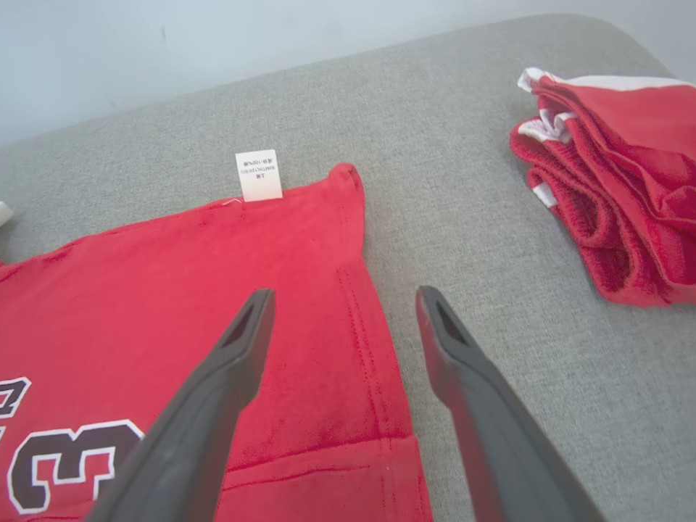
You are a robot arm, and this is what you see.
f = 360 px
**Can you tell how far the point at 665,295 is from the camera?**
16.8 centimetres

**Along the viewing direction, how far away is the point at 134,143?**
32.7 centimetres

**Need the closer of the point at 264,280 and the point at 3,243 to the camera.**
the point at 264,280

